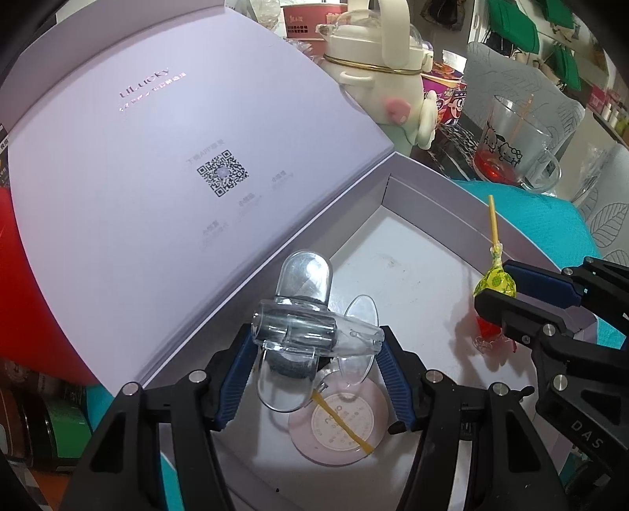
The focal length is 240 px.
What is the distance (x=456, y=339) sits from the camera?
138 mm

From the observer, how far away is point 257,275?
10.5cm

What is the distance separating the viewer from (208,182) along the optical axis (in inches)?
3.83

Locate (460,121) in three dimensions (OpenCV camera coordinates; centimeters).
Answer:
(28.0, -27.5, 33.3)

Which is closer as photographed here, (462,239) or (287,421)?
(287,421)

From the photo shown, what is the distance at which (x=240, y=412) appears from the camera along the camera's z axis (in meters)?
0.119

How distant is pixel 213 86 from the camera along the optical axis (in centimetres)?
10.1

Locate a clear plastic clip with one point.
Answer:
(310, 334)

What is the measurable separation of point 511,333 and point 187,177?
0.167 metres

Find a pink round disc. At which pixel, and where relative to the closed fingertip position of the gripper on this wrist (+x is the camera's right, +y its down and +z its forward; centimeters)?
[338,431], offset (1.4, 5.1, -2.7)

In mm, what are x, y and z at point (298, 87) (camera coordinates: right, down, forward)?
(-9, -112, 121)

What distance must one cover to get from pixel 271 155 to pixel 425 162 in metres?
0.221

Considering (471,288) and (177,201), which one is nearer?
(177,201)

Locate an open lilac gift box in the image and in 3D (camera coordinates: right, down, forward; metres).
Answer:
[428,184], at (0.081, -0.057, 0.149)

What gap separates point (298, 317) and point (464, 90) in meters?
0.419

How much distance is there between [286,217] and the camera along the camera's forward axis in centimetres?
11.0

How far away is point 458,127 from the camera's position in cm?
31.6

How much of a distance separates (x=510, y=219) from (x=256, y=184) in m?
0.243

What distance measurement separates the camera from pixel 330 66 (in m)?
0.134

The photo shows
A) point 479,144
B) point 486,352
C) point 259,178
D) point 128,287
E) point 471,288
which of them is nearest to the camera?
point 128,287
